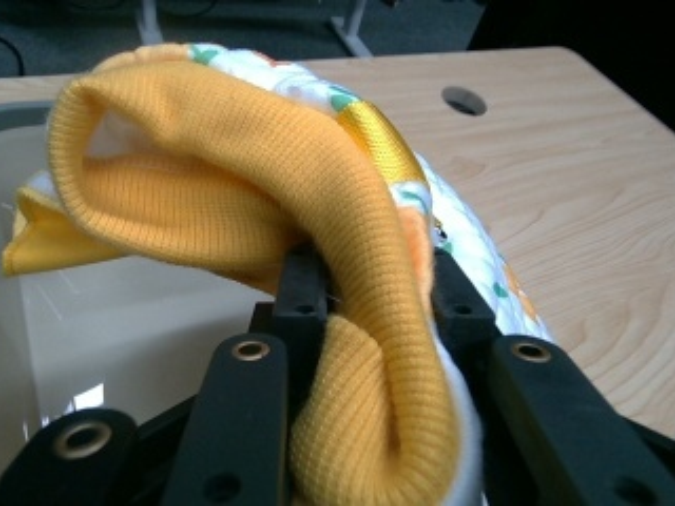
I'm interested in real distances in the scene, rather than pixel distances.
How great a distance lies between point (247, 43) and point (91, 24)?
0.512 meters

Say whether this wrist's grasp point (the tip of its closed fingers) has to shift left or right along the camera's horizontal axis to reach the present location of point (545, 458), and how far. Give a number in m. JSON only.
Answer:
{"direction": "right", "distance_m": 0.020}

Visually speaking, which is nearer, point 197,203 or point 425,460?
point 425,460

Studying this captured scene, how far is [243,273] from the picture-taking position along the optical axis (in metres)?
0.109

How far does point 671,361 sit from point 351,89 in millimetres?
340

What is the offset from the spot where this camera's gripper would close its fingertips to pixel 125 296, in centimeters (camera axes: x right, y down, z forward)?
(-12.4, 1.7, 13.7)

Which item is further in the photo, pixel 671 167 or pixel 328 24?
pixel 328 24

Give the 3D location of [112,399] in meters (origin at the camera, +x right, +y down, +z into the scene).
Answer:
(-0.110, 0.071, 0.218)

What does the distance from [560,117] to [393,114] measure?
0.203 m

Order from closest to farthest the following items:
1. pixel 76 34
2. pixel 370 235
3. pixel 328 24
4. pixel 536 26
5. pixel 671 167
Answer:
pixel 370 235, pixel 671 167, pixel 536 26, pixel 76 34, pixel 328 24

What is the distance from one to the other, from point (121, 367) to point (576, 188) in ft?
1.326

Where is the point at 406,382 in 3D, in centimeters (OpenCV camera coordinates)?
(1.1, 2.0, 7.1)

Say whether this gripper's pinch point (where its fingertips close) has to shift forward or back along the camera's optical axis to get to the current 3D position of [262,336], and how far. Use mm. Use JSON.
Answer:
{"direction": "back", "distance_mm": 40}

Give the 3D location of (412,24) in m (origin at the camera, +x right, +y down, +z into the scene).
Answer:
(0.332, -1.021, 2.049)

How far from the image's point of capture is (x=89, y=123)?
0.292ft

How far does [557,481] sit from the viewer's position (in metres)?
0.052

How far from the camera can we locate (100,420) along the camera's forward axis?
59mm

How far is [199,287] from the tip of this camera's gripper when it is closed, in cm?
17.5

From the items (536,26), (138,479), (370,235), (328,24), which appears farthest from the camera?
(328,24)

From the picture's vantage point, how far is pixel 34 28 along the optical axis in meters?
1.371

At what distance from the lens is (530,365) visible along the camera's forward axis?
2.69 inches

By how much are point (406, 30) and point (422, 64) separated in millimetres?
1691

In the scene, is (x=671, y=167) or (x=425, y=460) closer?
(x=425, y=460)

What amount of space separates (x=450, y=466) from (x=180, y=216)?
7.1cm

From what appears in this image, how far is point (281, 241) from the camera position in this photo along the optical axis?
0.335ft

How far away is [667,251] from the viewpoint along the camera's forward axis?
15.98 inches

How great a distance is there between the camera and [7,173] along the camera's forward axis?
0.695 feet
